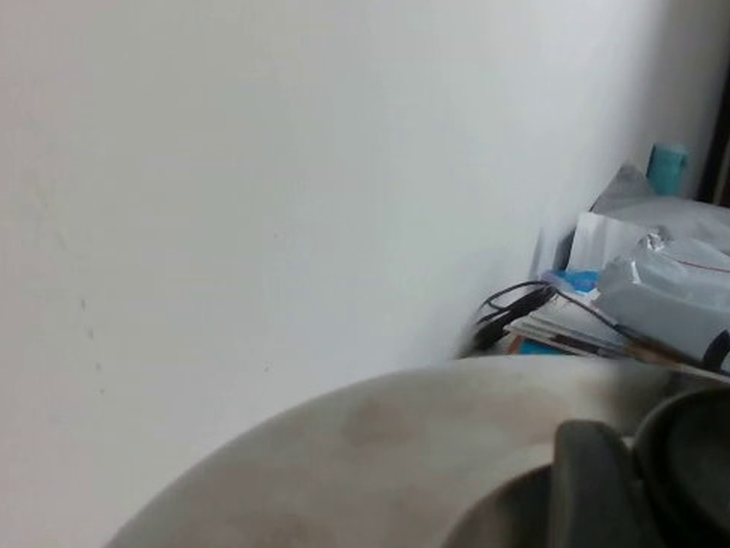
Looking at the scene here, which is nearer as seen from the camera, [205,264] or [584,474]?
[584,474]

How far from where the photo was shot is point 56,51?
1.276 feet

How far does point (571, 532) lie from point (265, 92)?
44.2cm

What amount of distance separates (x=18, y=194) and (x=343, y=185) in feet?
0.77

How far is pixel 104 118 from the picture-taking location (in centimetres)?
42.1

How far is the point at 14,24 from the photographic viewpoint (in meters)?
0.37

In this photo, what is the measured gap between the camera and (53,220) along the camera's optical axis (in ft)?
1.36

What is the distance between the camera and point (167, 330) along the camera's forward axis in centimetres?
49.8

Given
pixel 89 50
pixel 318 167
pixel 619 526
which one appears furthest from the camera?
pixel 318 167

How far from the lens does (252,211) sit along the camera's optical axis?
52.3cm

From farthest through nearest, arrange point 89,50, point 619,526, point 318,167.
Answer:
point 318,167
point 89,50
point 619,526

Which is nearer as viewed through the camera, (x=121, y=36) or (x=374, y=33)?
(x=121, y=36)

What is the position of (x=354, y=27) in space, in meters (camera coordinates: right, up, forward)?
(-0.006, 0.149, 0.549)

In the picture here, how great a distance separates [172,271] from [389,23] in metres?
0.22

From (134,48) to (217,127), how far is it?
0.227 feet

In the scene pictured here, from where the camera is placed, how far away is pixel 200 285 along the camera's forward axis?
50.8cm

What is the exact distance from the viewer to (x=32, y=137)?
39.3 centimetres

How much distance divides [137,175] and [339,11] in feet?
0.55

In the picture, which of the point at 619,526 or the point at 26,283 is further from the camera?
the point at 26,283

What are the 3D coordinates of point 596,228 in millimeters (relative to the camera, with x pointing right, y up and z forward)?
(255, 51, 991)

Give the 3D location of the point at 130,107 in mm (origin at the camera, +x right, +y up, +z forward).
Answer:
(-109, 78, 430)

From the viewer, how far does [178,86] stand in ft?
1.48
